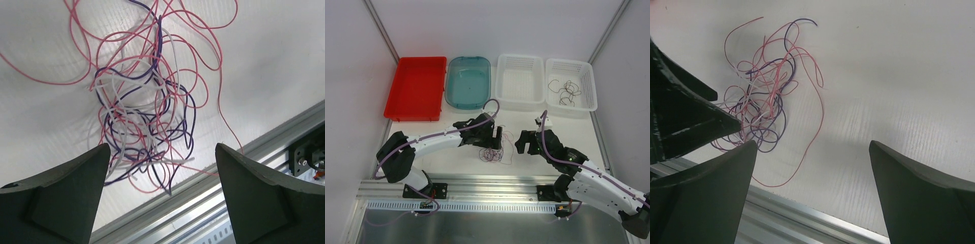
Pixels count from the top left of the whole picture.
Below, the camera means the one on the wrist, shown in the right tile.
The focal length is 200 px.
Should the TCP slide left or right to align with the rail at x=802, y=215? left
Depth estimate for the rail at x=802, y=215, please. about 11.3 inches
